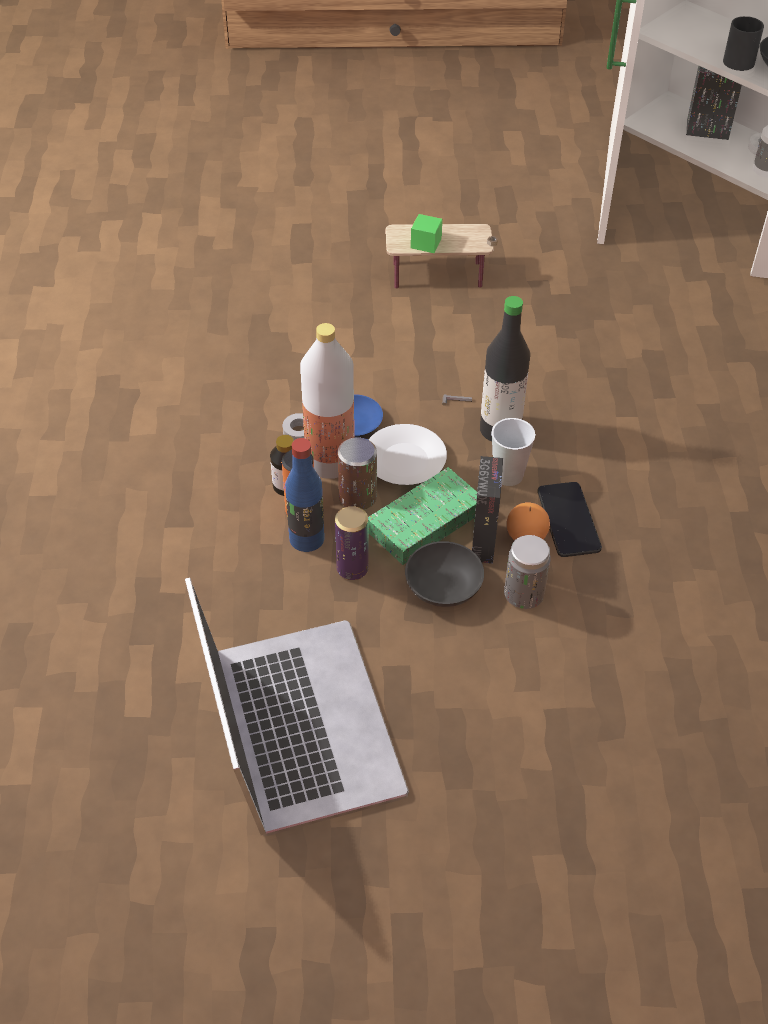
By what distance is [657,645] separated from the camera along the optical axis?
2.07 metres

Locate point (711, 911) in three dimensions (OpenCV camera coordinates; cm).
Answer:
(45.1, 55.0, 178.3)

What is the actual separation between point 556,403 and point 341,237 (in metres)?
0.64

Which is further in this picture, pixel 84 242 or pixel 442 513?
pixel 84 242

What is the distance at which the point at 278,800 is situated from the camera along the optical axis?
1.87 meters

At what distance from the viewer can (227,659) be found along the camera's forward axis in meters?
2.03

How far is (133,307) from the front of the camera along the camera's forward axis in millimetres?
2594

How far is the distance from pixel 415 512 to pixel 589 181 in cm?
108.0

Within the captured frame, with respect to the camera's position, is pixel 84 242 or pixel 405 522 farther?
pixel 84 242

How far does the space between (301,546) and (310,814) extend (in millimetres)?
495

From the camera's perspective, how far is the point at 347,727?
195.5 centimetres

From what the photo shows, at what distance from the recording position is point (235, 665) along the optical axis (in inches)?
79.72

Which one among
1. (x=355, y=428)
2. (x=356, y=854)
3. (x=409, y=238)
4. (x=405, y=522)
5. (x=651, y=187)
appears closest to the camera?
(x=356, y=854)

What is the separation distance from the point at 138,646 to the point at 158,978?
0.54 metres

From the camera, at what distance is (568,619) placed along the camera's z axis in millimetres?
2103

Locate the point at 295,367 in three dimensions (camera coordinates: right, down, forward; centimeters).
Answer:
(-17.0, -27.7, 248.4)

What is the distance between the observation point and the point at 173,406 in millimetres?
2413
